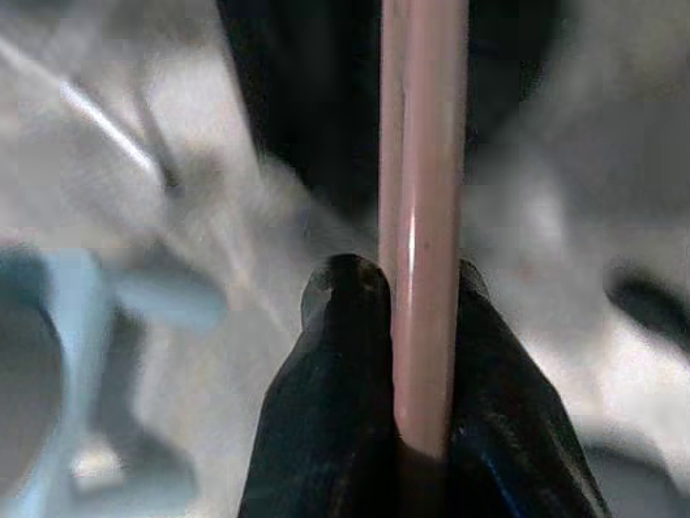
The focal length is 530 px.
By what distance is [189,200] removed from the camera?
87.9cm

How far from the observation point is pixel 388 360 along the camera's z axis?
0.07 meters

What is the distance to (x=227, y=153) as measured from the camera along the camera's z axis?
34.94 inches

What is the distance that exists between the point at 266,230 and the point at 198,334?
0.19 m

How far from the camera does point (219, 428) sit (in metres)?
0.77

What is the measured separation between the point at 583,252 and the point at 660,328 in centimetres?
13.8

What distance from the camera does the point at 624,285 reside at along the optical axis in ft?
2.31

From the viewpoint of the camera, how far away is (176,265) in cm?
85.4

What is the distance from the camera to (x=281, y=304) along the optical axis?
0.80m

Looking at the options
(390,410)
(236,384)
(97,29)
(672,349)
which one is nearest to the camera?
(390,410)

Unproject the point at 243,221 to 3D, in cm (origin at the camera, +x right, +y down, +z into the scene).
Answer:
(-16.4, -6.1, 85.1)

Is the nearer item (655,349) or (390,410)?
(390,410)

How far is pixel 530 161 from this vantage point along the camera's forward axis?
0.81m

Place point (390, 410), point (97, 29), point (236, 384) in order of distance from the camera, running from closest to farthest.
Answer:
point (390, 410), point (236, 384), point (97, 29)

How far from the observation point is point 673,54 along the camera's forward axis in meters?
0.84

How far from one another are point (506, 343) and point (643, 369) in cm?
70.9

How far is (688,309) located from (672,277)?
0.153 ft

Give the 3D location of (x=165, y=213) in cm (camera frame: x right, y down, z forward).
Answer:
(-30.0, -7.6, 88.2)

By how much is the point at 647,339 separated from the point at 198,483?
641 mm

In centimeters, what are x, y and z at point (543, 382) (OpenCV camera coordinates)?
(2.4, 1.5, 6.2)

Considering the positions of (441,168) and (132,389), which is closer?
(441,168)

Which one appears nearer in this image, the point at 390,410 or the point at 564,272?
the point at 390,410

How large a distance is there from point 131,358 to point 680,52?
1.01 m
